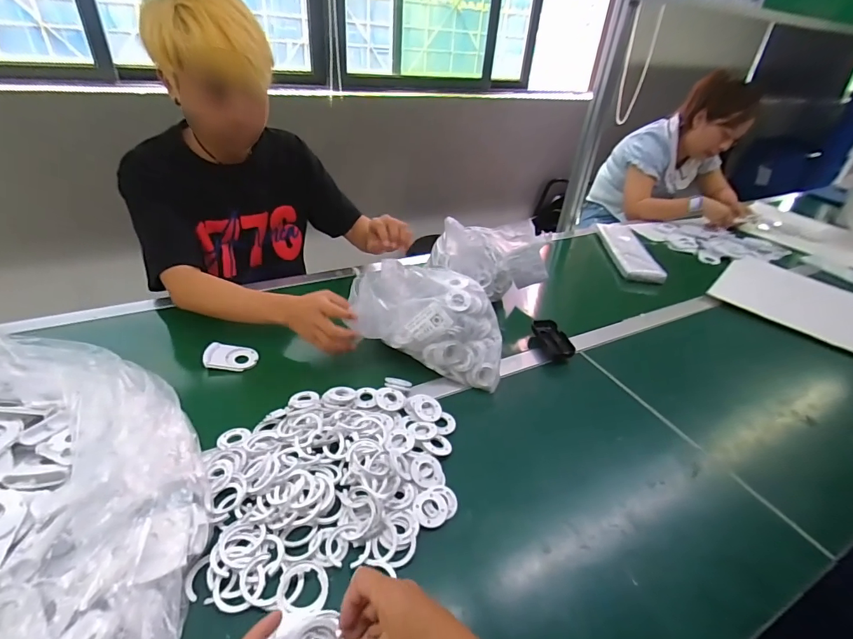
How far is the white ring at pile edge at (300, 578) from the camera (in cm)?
46.1
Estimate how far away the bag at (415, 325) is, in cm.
77.6
